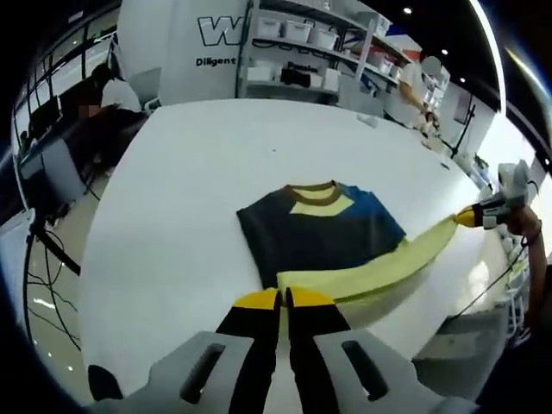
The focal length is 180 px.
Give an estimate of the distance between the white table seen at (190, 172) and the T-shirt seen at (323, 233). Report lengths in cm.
32.5 cm
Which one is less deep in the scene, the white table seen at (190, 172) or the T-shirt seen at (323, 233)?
The T-shirt
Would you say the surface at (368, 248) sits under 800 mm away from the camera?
Yes
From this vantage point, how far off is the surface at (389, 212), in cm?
40.9 cm
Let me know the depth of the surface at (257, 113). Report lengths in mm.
721 mm
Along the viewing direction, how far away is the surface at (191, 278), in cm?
23.6 cm
